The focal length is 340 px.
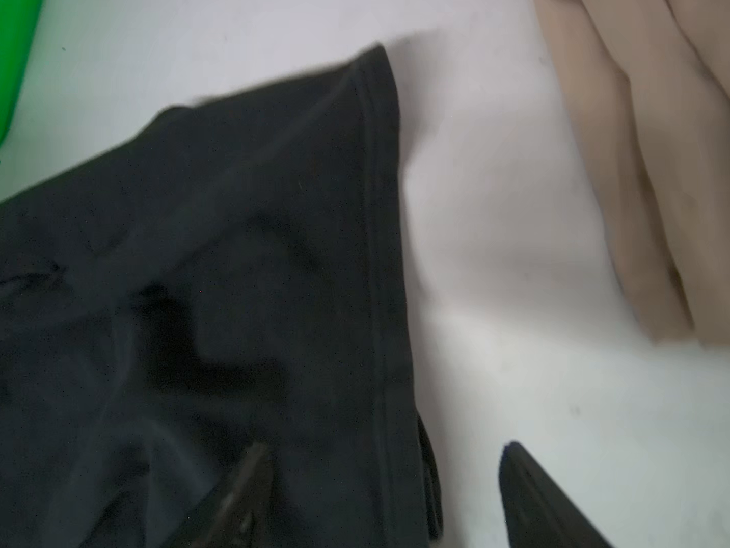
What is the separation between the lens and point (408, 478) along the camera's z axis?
0.558 feet

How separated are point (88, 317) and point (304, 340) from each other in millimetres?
152

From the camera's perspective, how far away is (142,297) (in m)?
0.220

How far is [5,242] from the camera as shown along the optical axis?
0.251 m

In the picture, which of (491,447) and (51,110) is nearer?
(491,447)

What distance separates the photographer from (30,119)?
320 mm

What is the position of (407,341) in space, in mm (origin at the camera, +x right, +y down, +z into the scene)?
(23, 33, 179)

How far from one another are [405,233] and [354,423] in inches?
3.86

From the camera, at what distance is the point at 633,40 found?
0.141 metres

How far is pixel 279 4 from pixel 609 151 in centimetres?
23.0

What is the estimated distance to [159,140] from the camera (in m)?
0.235

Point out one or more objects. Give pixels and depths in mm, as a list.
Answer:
- beige shorts (720, 147): 128 mm

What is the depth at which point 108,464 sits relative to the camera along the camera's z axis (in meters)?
0.206

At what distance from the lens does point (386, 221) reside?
0.189m

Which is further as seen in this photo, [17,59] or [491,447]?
[17,59]

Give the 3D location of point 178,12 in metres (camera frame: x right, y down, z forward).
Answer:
(-0.145, -0.192, 0.273)

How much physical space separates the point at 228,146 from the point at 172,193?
45mm

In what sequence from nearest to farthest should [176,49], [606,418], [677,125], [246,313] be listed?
[677,125]
[606,418]
[246,313]
[176,49]
